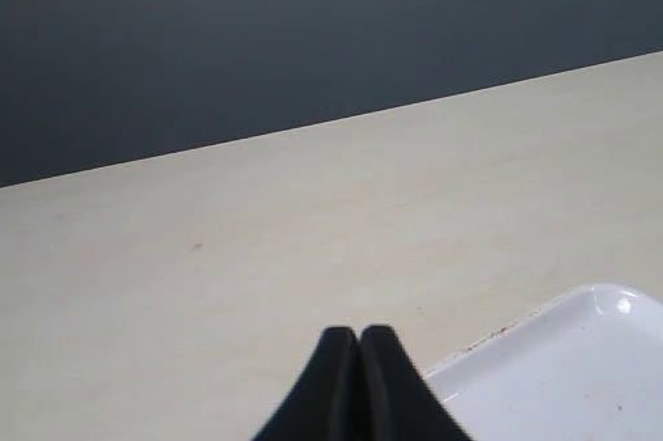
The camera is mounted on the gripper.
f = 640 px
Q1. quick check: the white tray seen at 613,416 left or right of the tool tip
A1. That's right.

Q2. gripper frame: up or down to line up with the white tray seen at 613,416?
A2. Go down.

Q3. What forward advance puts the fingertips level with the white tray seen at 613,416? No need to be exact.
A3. Looks like 0.17 metres.

